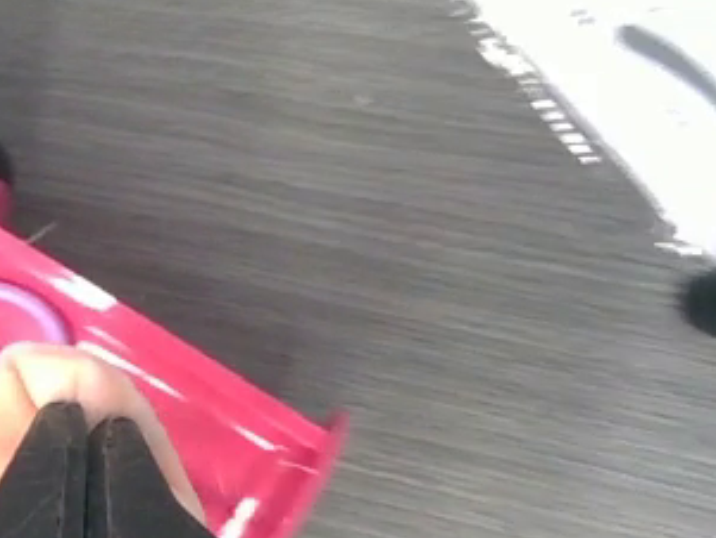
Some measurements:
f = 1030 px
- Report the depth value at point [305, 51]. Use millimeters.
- 315 millimeters
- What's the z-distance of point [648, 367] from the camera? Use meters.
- 0.299 meters
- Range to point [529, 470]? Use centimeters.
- 29.9 centimeters
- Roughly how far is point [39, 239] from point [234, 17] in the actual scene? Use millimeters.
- 91 millimeters
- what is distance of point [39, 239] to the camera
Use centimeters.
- 31.5 centimeters
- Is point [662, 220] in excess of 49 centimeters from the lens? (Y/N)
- N
